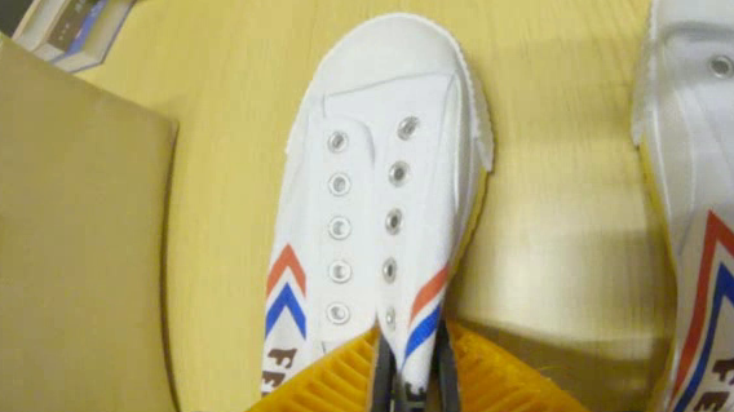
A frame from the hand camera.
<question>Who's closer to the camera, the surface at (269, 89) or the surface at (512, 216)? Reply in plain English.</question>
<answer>The surface at (512, 216) is in front.</answer>
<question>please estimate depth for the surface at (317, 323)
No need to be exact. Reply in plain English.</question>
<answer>Depth: 0.15 m.</answer>
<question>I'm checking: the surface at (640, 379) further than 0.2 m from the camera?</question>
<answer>no</answer>
